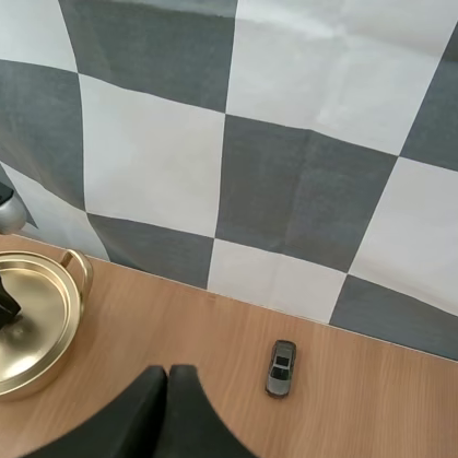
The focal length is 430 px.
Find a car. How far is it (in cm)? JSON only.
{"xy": [279, 377], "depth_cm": 45.8}
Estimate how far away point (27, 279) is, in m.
0.469
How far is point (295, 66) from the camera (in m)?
0.333
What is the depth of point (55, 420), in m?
0.442
